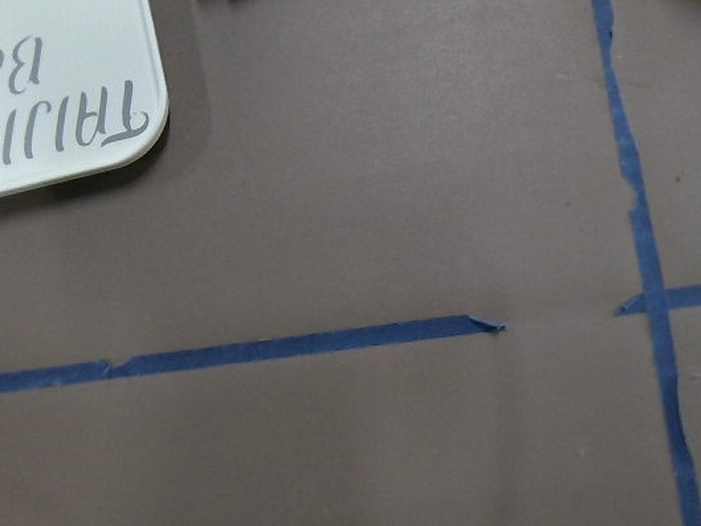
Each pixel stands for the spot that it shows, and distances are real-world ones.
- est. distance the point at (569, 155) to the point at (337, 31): 13.5 cm
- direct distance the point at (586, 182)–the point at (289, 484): 20.7 cm
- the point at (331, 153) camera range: 31.3 cm
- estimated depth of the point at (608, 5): 31.5 cm
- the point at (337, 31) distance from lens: 32.1 cm
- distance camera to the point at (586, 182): 30.4 cm
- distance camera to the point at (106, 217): 31.4 cm
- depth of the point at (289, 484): 29.2 cm
